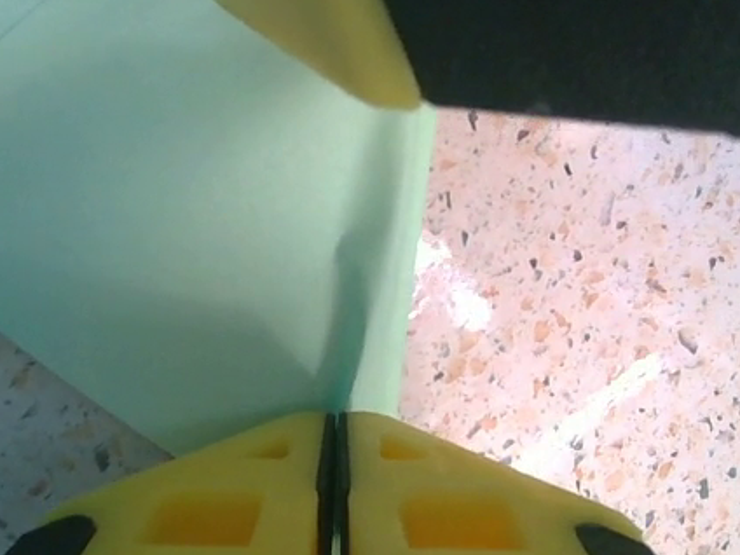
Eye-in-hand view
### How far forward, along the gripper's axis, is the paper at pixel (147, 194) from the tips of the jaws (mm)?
roughly 6 mm

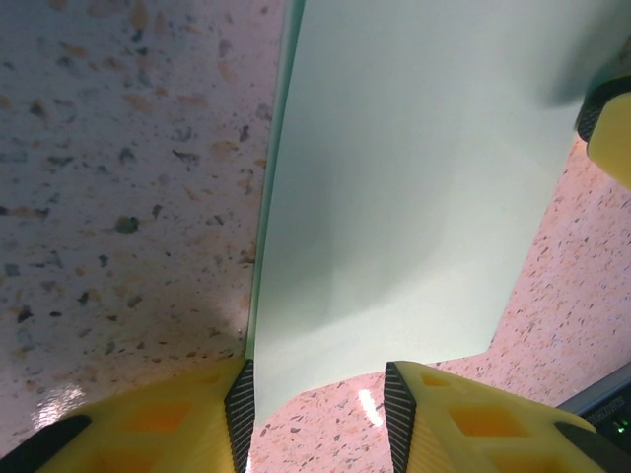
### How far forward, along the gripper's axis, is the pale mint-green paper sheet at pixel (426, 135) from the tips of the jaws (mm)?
roughly 20 mm

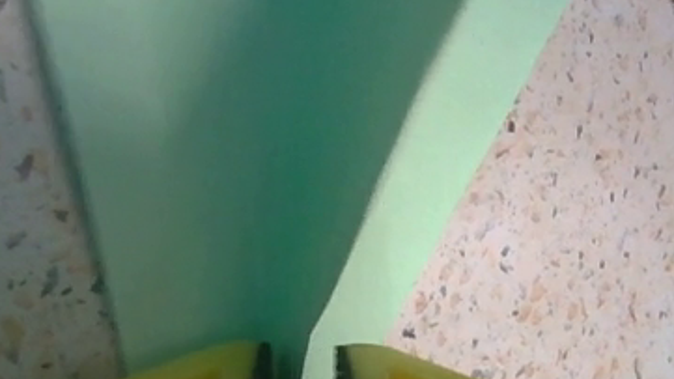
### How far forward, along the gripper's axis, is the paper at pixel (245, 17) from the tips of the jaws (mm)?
roughly 19 mm

